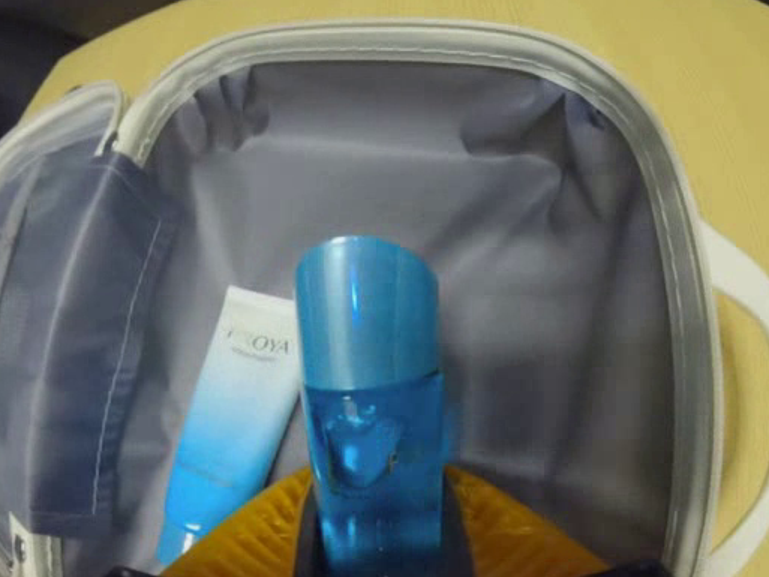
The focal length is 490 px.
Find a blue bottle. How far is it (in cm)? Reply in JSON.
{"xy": [372, 441], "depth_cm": 10.9}
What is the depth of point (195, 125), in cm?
21.8
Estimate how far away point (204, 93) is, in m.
0.209
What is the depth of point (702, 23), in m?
0.268
